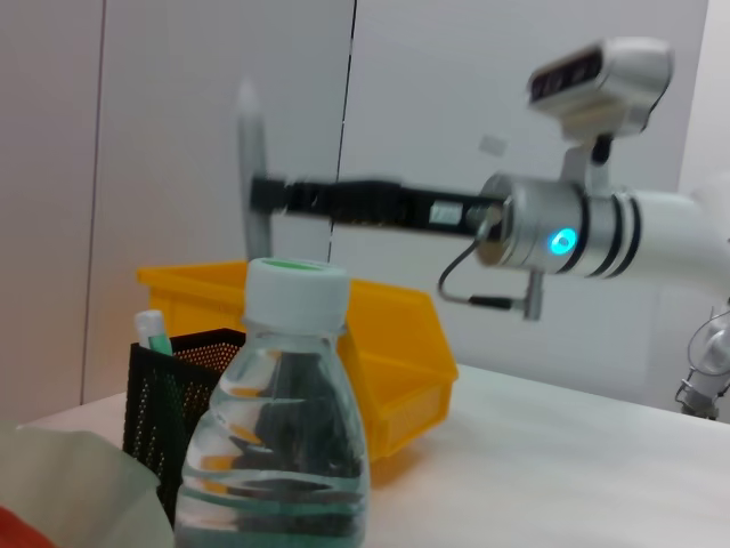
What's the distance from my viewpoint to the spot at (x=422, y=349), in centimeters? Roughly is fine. roughly 57 cm
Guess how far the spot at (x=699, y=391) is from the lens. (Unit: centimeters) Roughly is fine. roughly 189 cm
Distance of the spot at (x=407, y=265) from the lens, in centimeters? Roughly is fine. roughly 89 cm
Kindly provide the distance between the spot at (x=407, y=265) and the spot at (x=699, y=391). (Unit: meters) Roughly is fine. roughly 1.36 m
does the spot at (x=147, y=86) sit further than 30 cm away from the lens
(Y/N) Y
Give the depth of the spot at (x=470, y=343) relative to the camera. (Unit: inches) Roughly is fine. roughly 34 in
